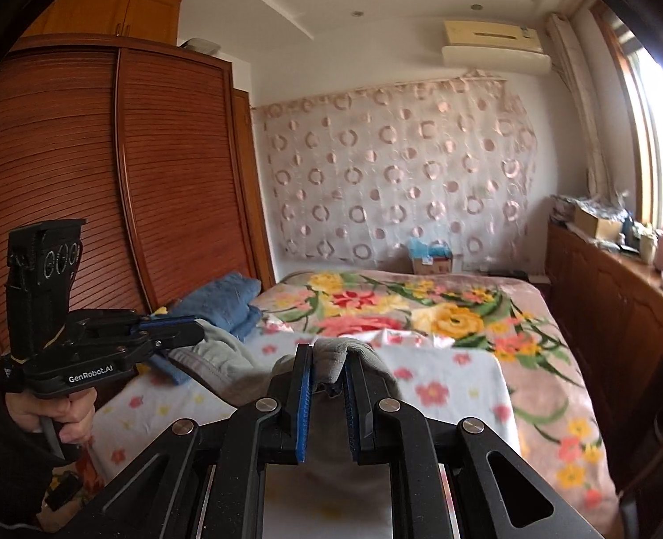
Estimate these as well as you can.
- Given point (x=473, y=109) and point (x=211, y=153), return the one farther from the camera.
- point (x=473, y=109)
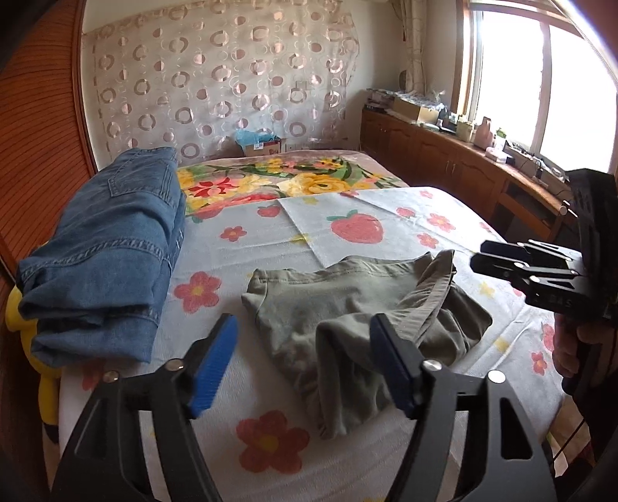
- Given point (x=228, y=341) and point (x=337, y=251), return the one farther from the camera.
- point (x=337, y=251)
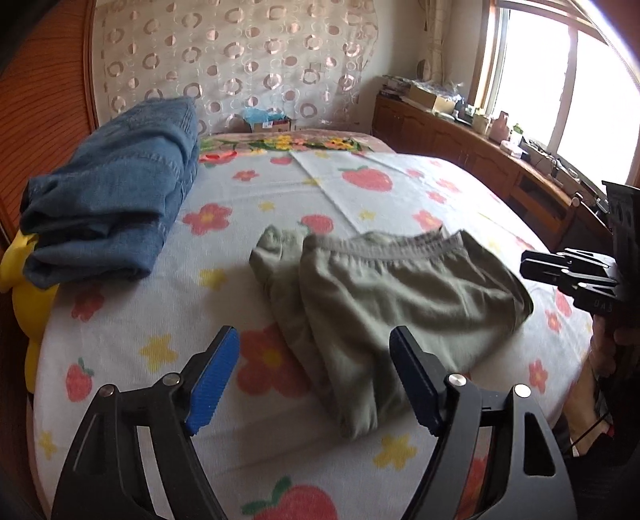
- Given point (x=223, y=83) and point (x=232, y=216), return the one farther from the camera.
- point (x=223, y=83)
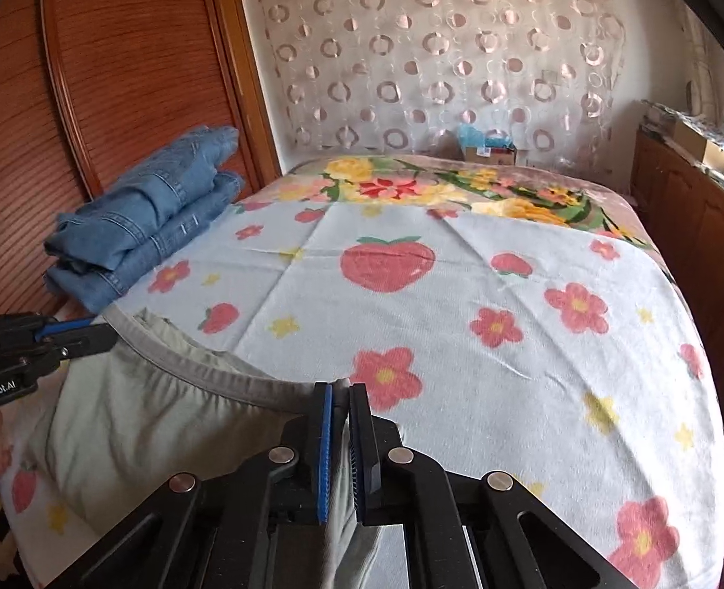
- Given point (x=120, y=495) and point (x=462, y=152), return the one farther from the camera.
- point (x=462, y=152)
